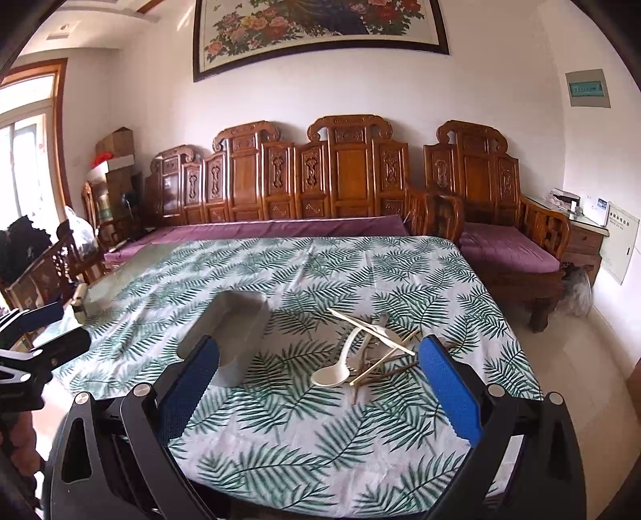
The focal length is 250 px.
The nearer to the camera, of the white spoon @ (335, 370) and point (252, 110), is the white spoon @ (335, 370).
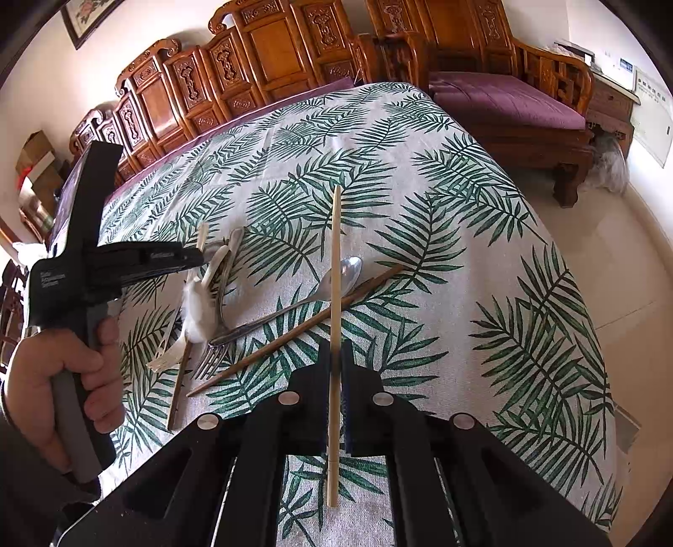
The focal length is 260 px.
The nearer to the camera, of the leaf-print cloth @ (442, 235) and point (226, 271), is the leaf-print cloth @ (442, 235).
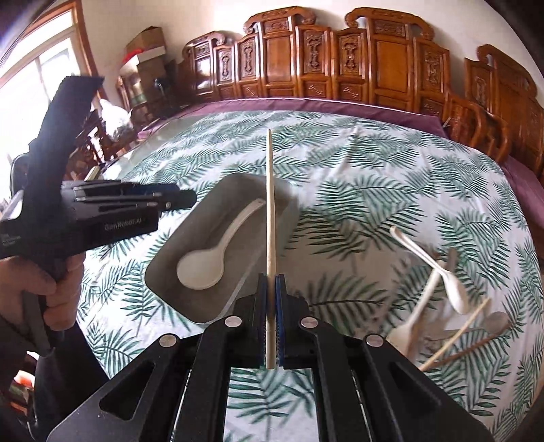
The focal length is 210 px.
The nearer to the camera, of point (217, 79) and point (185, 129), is point (185, 129).
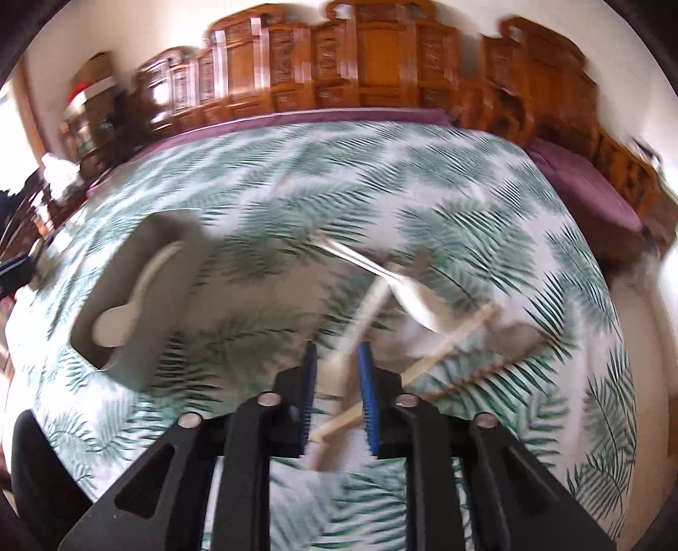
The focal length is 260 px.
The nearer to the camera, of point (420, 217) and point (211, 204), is point (420, 217).
